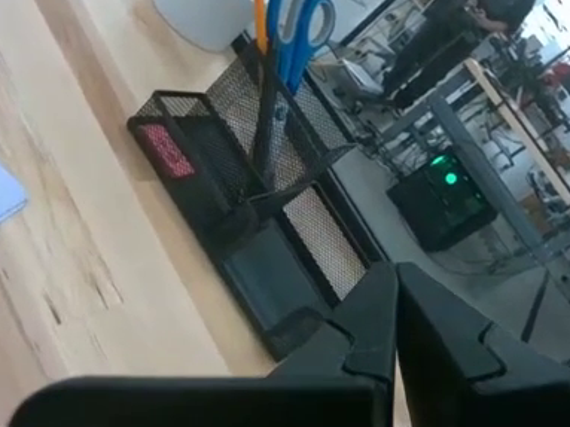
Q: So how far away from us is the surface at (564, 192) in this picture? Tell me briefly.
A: 2.494 metres from the camera.
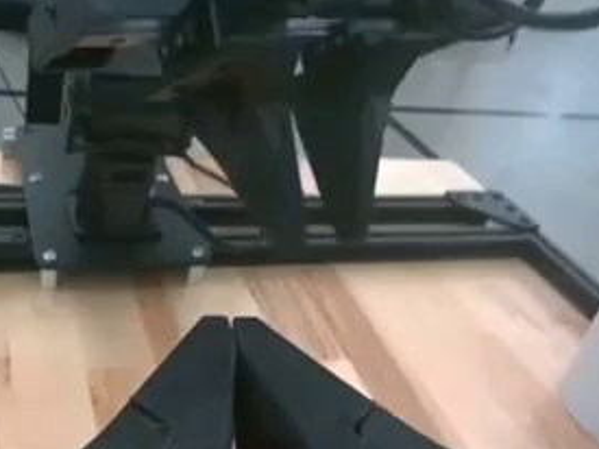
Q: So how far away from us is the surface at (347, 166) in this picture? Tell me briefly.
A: 0.274 metres from the camera.
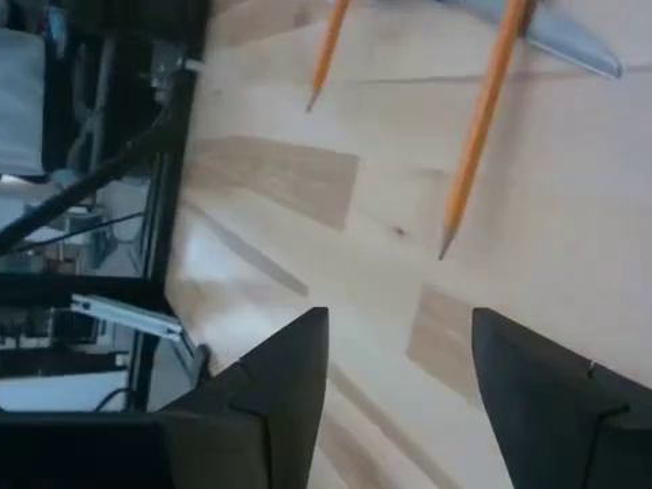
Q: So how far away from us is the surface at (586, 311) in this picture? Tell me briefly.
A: 0.141 metres from the camera.
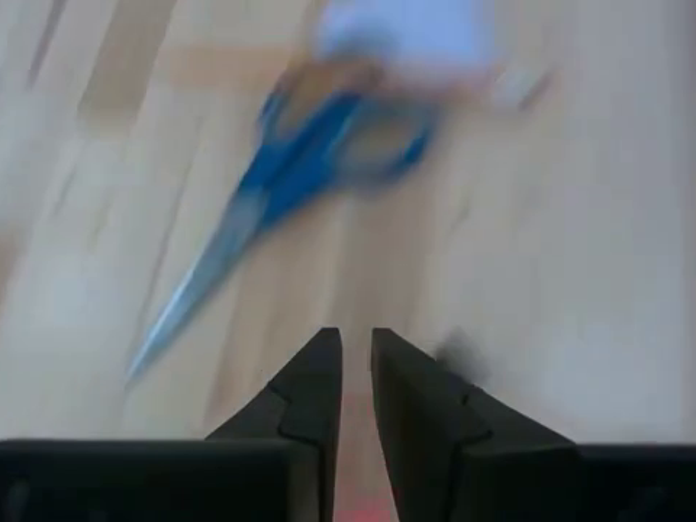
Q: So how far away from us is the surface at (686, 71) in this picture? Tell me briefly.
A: 0.204 metres from the camera.
